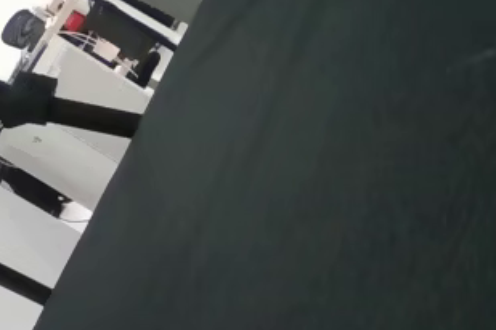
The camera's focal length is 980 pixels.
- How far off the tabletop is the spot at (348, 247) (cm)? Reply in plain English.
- Measured up from the tabletop, the spot at (348, 247) is at 0.0cm.
